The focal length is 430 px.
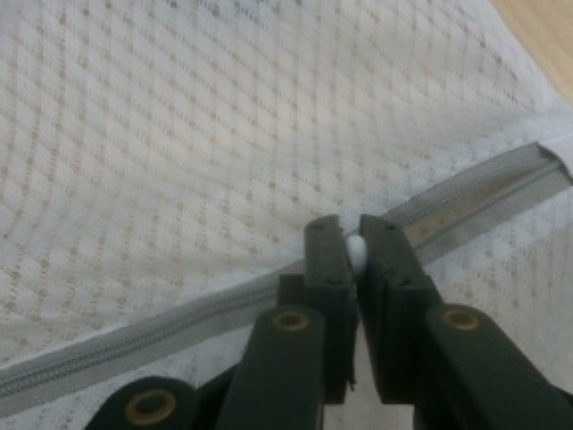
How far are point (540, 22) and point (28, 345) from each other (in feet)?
0.64

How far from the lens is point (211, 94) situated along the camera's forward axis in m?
0.14

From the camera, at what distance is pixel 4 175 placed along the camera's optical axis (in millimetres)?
135

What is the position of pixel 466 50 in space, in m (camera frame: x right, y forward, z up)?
(0.058, 0.137, 0.053)

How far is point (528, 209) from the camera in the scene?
11.4cm

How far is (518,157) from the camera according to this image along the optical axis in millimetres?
119

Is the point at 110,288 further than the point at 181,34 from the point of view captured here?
No

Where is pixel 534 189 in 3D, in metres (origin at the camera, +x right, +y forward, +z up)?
(0.069, 0.116, 0.007)

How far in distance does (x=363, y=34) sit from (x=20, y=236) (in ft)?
0.39

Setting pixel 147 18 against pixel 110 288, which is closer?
pixel 110 288

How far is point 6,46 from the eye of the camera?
0.458 ft

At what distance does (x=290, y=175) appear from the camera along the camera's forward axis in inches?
4.79

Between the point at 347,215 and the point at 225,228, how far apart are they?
0.109ft

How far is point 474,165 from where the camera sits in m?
0.12

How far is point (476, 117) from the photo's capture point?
130mm

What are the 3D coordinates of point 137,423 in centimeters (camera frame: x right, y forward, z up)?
(-1.9, 5.4, -2.6)

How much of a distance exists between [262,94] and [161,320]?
0.08 m

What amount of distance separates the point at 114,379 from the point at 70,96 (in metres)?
0.09

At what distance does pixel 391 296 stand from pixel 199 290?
5.5 centimetres

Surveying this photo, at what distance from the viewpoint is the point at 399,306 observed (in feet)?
0.24
